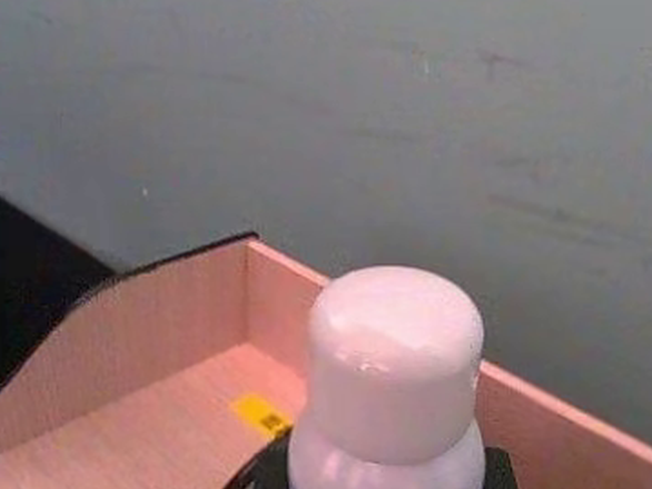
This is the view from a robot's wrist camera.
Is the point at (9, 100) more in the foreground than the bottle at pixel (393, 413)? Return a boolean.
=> False
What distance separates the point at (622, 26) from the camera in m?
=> Approx. 0.259 metres.
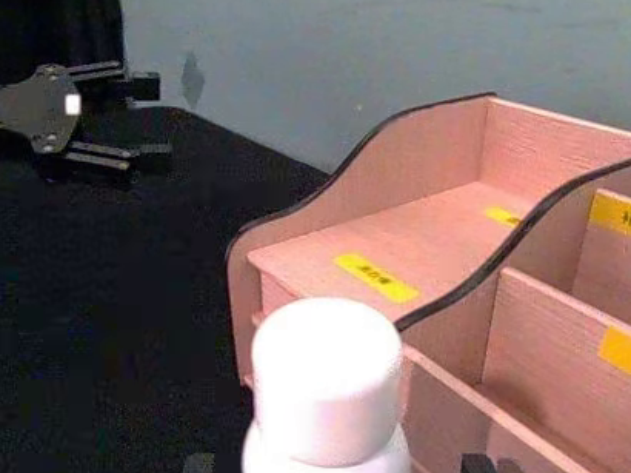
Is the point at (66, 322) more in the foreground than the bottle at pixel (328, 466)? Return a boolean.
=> False
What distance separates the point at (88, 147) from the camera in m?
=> Approx. 0.353 metres.
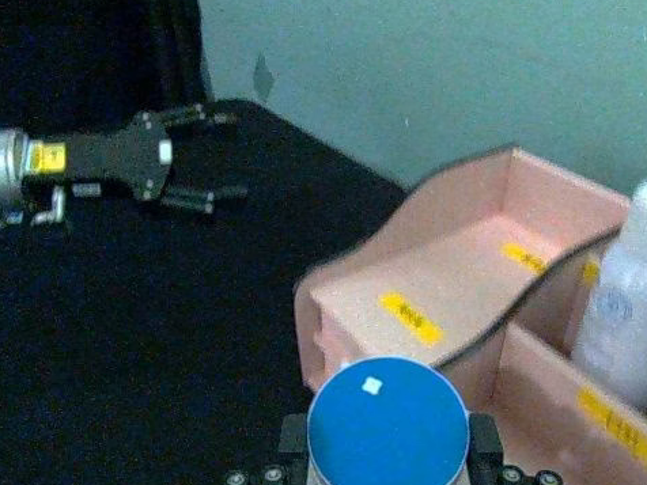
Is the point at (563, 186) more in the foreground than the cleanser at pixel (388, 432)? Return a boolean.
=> False
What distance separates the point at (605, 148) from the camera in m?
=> Approx. 0.401 metres.
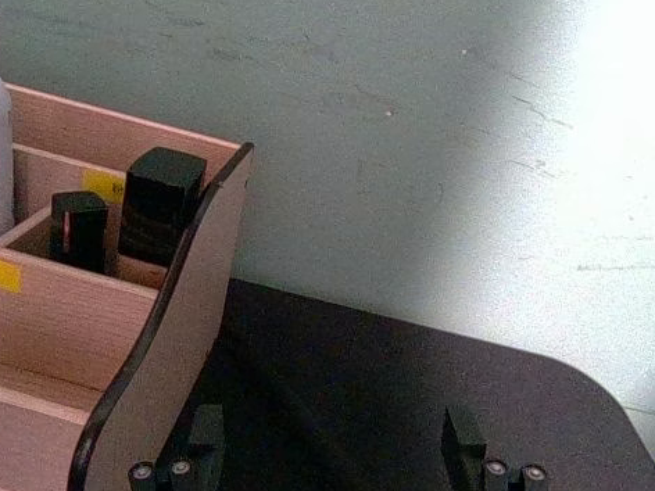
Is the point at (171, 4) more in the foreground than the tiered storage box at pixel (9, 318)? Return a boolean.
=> False
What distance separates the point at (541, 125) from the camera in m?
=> Approx. 0.382 metres.
